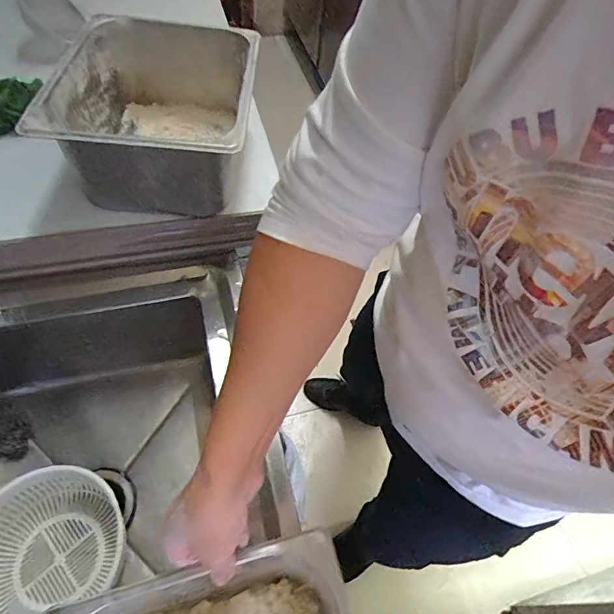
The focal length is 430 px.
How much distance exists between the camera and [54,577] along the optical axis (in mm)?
595

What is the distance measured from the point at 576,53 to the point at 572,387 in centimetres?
17.4

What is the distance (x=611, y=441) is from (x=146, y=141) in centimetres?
51.5

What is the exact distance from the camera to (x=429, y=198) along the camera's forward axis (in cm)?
28.4

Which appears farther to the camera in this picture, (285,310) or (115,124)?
(115,124)

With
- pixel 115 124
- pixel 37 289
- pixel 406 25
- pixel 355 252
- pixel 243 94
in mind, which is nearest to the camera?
pixel 406 25

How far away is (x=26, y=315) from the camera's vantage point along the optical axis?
606 millimetres

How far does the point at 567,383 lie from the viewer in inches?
9.80

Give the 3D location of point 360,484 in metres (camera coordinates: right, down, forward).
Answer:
(0.167, 0.553, 1.353)

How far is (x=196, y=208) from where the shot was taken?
2.071ft

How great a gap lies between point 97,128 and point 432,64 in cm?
61.8

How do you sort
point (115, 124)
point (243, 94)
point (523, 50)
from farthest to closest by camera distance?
1. point (115, 124)
2. point (243, 94)
3. point (523, 50)

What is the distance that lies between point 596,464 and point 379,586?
1.152 m

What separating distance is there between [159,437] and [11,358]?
253mm

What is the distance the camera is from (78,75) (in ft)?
1.957

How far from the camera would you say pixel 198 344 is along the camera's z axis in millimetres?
758

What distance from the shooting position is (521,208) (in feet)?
0.681

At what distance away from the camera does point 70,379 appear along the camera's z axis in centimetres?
73.2

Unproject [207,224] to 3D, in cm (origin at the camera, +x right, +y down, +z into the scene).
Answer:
(-15.3, -12.6, 65.9)

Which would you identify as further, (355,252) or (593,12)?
(355,252)

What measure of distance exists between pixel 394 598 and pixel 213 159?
3.924 feet

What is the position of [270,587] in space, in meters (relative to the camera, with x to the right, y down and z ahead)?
(-0.037, 0.281, 0.435)

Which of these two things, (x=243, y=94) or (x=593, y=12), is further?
(x=243, y=94)
